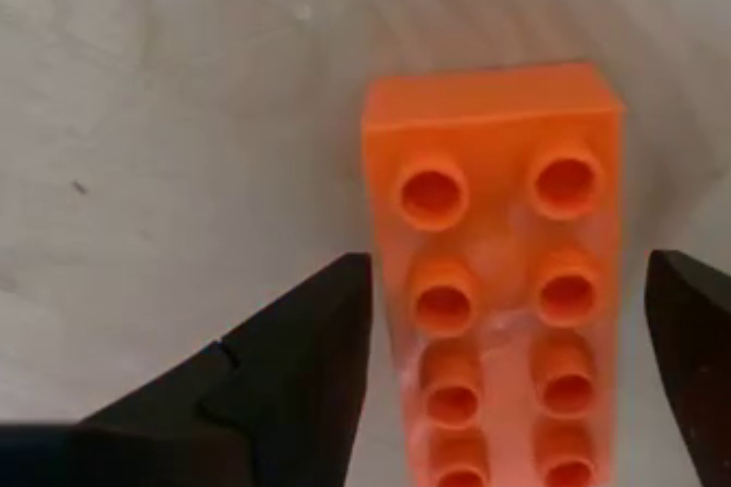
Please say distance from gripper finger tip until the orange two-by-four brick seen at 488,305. 1.2 centimeters
